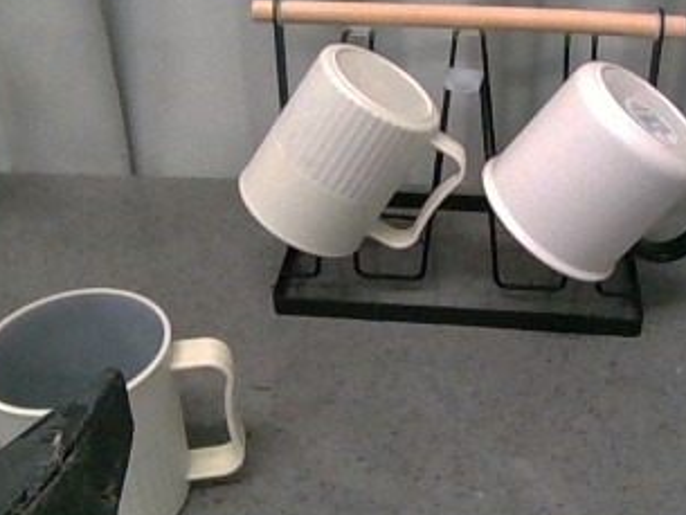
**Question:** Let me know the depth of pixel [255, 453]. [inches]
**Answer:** That's 18.7 inches.

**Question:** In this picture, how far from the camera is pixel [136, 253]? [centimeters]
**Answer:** Its depth is about 63.1 centimeters.

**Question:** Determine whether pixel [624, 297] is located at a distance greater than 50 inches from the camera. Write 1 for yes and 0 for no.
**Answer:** 0

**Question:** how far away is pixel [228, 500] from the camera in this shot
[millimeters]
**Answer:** About 452 millimeters.

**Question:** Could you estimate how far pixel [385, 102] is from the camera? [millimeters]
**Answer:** Maybe 480 millimeters.

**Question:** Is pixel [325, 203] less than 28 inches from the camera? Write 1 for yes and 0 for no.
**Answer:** 1

